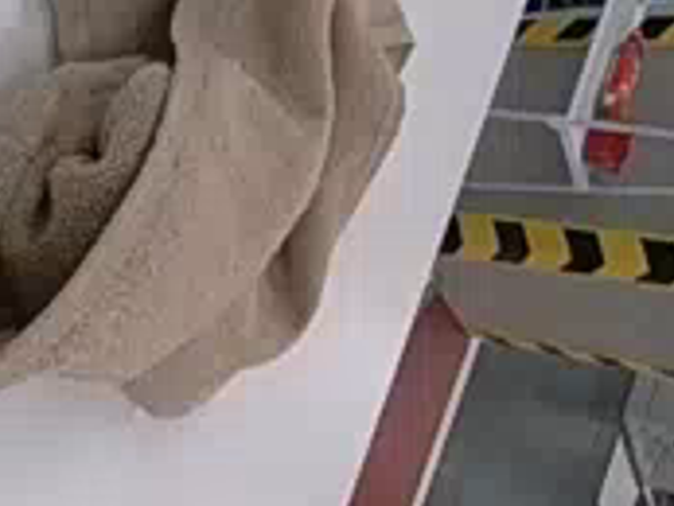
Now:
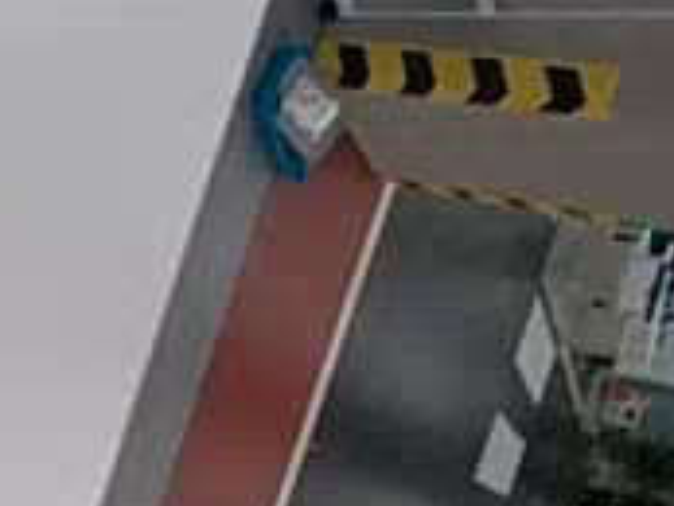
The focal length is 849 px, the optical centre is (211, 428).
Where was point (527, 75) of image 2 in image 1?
[623, 247]
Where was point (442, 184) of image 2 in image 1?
[530, 341]
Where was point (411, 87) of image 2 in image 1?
[504, 254]
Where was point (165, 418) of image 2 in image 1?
out of view
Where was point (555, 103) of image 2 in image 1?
[653, 274]
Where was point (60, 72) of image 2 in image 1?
[258, 384]
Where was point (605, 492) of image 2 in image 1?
out of view
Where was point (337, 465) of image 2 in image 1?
out of view
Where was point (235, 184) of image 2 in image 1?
hidden
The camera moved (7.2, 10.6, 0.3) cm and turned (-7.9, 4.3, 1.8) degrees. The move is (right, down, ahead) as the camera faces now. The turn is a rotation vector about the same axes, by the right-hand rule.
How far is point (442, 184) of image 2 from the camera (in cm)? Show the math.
Match in image 1: (530, 341)
Lens distortion: small
Corrected for the turn = (530, 341) rotated by (7.9, -4.3, -1.8) degrees = (461, 215)
Shift in y = 215 - 184 = 31 px
Pixels from centre = 215 - 428 = -213 px
Depth = (focal length × move down - pixels from centre × move ahead) / shift = (849 × 10.6 - (-213) × 0.3) / 31 = (8999.4 - (-63.9)) / 31 = 9063.3 / 31 = 292.4 cm
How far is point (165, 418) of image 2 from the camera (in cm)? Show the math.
Match in image 1: out of view, so can't triangulate
Estimated depth ≈ 228.8 cm
